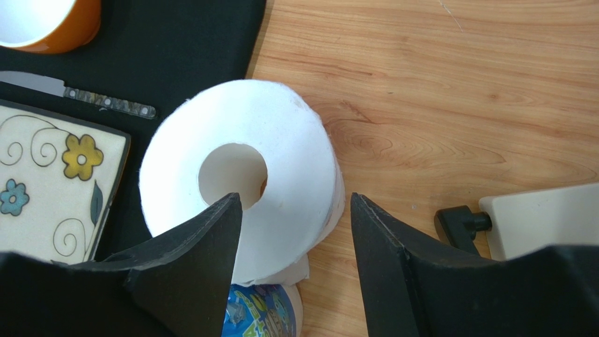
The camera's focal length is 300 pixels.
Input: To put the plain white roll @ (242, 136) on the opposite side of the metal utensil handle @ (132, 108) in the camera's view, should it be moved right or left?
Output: left
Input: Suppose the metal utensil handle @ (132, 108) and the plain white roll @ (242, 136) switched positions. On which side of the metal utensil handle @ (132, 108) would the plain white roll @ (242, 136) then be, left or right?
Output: left
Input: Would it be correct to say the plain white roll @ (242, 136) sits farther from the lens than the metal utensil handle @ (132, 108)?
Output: no
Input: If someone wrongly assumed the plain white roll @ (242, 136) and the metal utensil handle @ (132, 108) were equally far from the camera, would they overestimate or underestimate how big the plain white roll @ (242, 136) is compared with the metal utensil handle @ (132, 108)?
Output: overestimate
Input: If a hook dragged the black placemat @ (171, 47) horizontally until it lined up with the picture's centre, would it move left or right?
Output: right
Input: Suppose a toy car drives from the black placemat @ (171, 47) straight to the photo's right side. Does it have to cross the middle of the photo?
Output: yes
